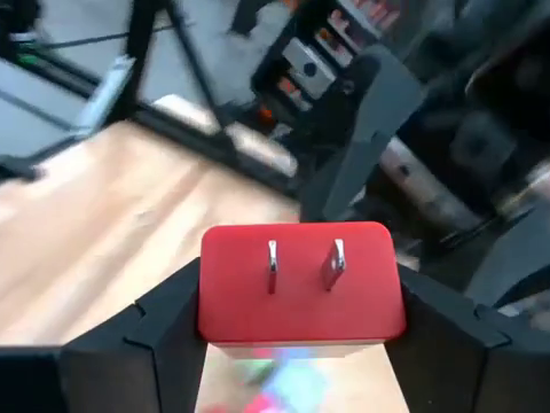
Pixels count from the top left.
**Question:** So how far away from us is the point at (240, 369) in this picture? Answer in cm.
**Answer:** 35.3 centimeters

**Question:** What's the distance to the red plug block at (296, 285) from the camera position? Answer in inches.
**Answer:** 3.0 inches

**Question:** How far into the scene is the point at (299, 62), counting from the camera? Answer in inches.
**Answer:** 6.4 inches

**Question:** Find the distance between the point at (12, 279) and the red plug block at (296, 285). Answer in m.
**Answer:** 0.369 meters

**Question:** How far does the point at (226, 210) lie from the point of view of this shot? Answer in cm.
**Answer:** 55.3 centimeters

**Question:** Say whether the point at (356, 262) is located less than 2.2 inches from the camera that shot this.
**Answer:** no

